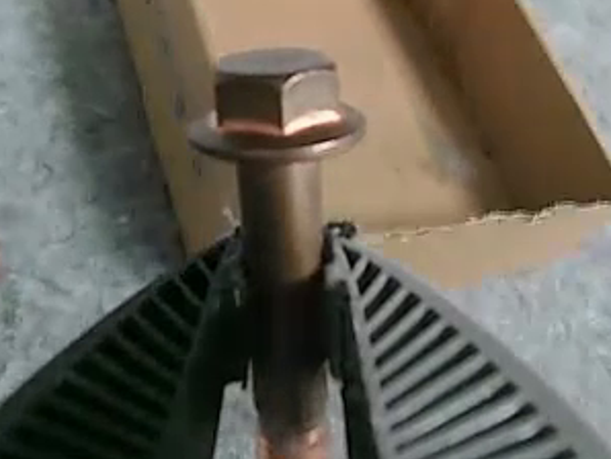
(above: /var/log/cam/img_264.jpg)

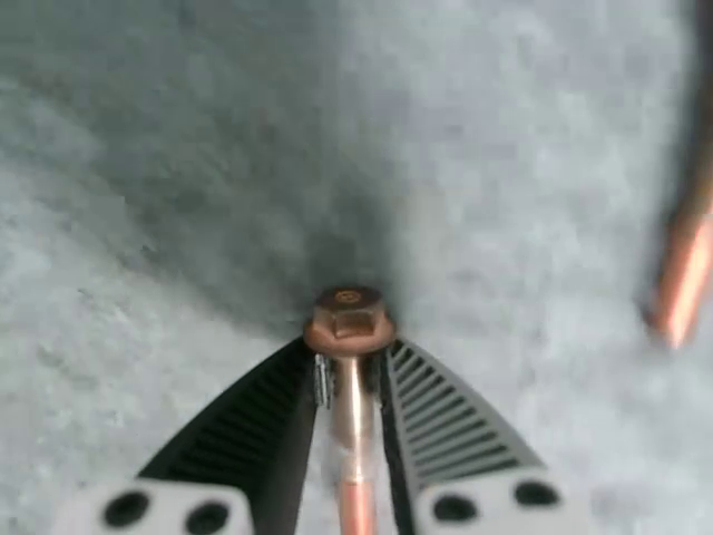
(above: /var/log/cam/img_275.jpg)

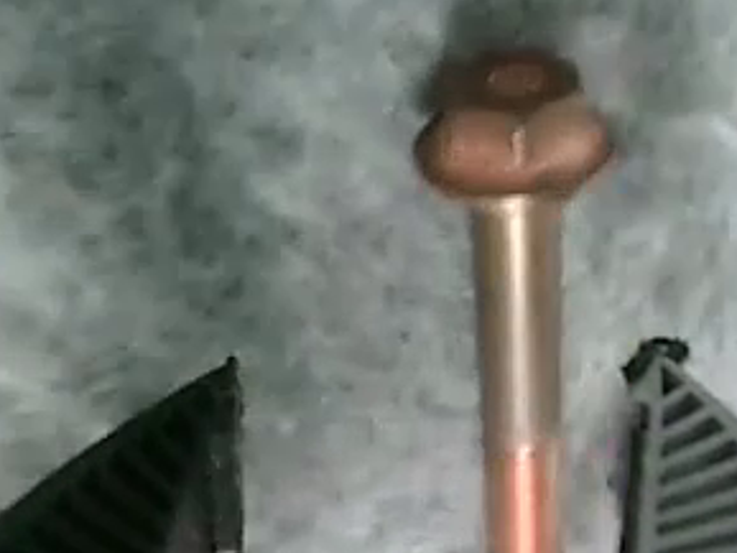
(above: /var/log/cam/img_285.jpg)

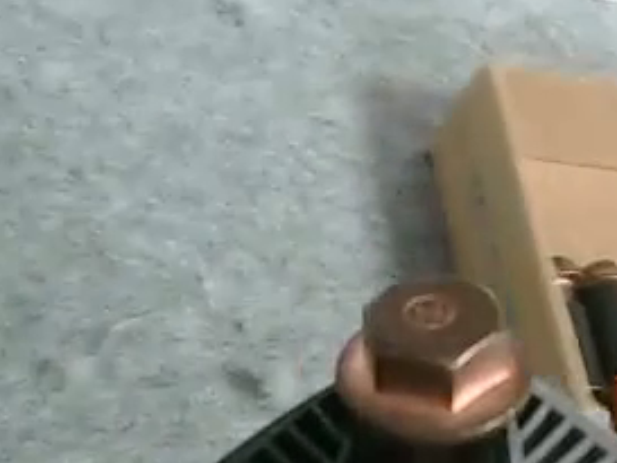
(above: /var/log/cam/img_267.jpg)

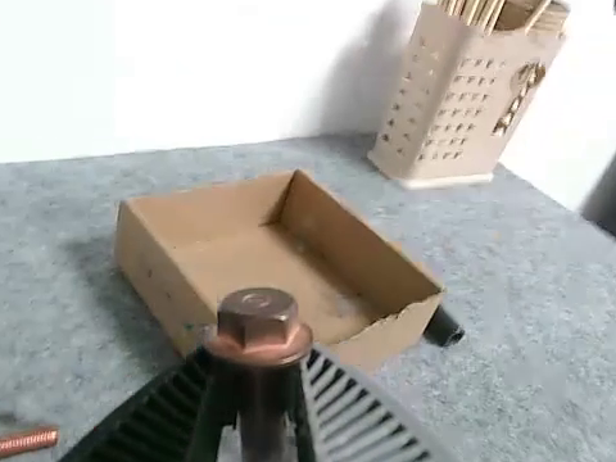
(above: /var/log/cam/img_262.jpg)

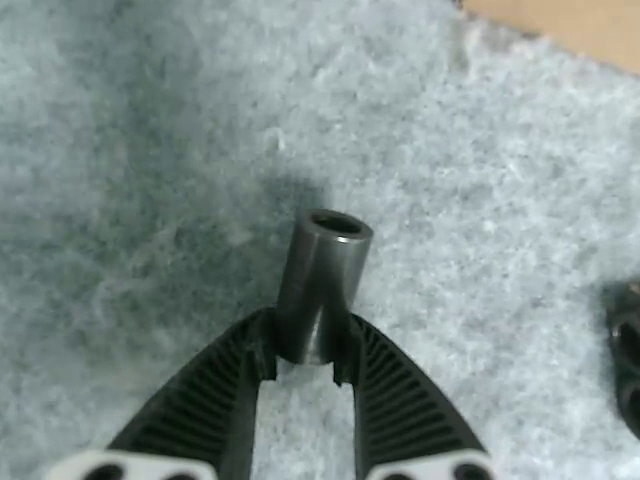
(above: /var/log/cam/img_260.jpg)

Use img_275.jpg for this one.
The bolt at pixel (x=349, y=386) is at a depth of 4 inches.
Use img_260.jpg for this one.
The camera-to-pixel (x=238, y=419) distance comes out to 3 inches.
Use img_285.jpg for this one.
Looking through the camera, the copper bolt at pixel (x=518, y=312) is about 5 inches away.
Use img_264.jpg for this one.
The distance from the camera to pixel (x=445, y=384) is 4 inches.
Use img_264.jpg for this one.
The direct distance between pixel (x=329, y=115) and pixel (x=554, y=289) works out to 11 inches.
